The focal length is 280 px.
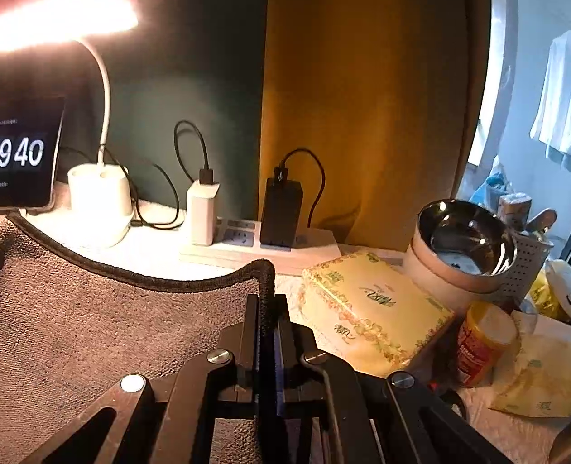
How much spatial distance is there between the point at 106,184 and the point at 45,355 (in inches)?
9.57

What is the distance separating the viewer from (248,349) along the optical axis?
0.078 metres

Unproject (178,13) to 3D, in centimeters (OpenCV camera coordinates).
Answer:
(-11.9, -25.5, 23.2)

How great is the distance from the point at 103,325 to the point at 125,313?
1.5cm

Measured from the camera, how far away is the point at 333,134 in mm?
303

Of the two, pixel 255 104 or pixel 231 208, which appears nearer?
pixel 255 104

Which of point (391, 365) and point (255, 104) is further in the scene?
point (255, 104)

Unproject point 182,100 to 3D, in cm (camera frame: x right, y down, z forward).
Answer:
(-11.9, -15.6, 28.7)

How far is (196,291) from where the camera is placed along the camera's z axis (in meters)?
0.146

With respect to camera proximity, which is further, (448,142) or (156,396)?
(448,142)

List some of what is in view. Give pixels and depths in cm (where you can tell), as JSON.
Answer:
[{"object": "towel", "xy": [87, 331], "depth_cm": 11.6}, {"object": "wrapper", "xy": [549, 380]}, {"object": "steel bowl", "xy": [463, 245], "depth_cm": 25.6}, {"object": "small jar", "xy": [481, 344], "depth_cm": 17.5}, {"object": "tissue pack", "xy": [372, 308], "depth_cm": 20.5}]

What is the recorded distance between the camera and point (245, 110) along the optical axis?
0.305 m

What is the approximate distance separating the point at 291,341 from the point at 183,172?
0.305 m

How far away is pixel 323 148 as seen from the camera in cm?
31.5

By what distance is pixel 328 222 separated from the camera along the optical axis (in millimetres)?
363

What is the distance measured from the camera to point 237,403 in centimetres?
6.1

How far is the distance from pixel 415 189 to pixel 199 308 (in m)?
0.278

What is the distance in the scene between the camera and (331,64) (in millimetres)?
265
